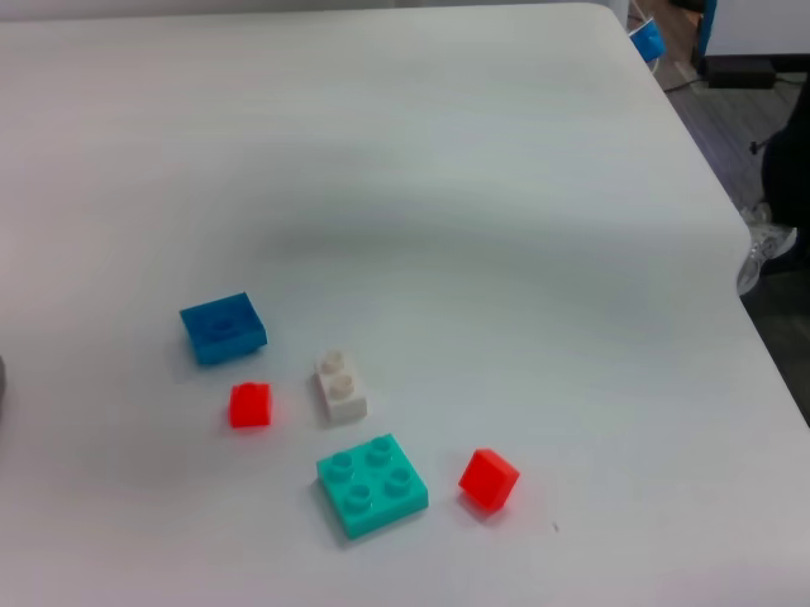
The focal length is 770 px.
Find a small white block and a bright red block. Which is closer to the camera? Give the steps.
Small white block: at (342, 386), depth: about 31.7 cm
Bright red block: at (487, 481), depth: about 27.7 cm
Compare the depths: 27.7 < 31.7
Closer: bright red block
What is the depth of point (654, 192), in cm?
44.5
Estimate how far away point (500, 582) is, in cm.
25.8
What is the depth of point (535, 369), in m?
0.335
